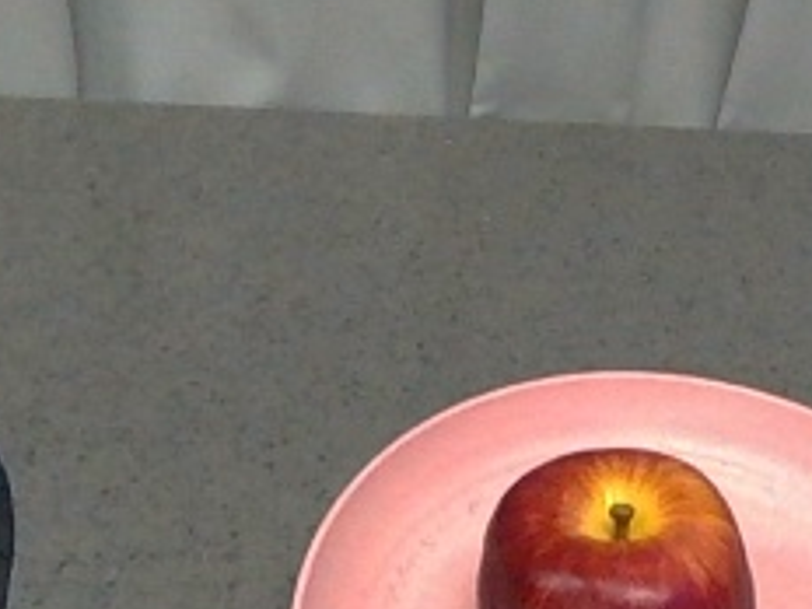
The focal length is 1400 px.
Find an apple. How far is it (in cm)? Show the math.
Location: (610, 579)
Edge pixels: (477, 605), (754, 605)
Apparent size = 754 − 477 = 277 px
Physical size ≈ 7.5 cm
Distance from the camera = focal length × physical size / apparent size = 1400 × 7.5 / 277 = 37.9 cm
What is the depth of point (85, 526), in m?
0.470
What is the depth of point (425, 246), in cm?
62.2
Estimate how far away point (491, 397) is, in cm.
49.0
